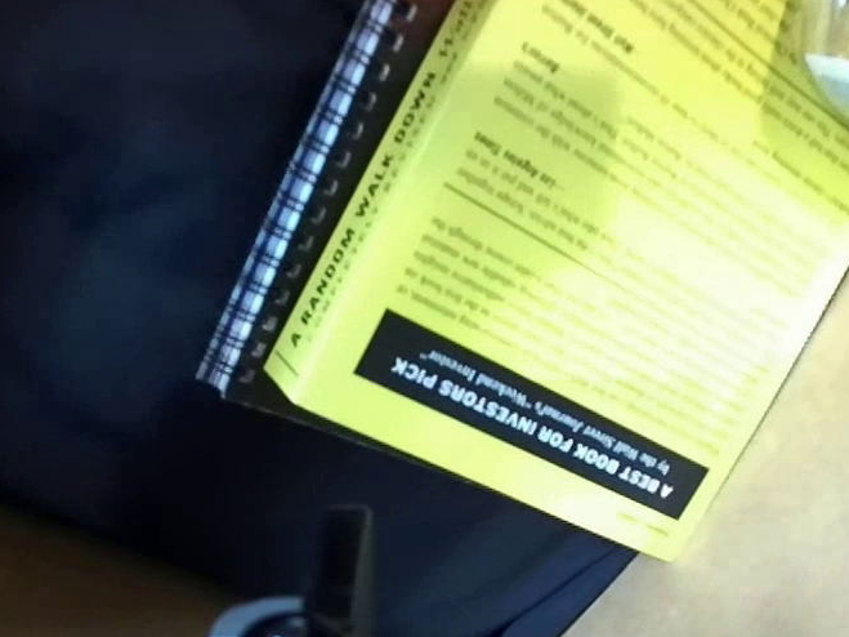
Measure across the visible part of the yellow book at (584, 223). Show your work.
Physical span ≈ 16.7 cm
Edges: (320, 105), (814, 326)
Span in the image = √((814 − 320)² + (326 − 105)²) = 541 px
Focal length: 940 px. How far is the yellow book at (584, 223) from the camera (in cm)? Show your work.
Distance = focal length × physical span / span in the image = 940 × 16.7 / 541 = 29.0 cm
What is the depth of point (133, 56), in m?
0.254
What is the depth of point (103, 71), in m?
0.255
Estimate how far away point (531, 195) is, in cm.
26.1
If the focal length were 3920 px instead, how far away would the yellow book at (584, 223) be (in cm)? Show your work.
Distance = focal length × physical span / span in the image = 3920 × 16.7 / 541 = 121.0 cm
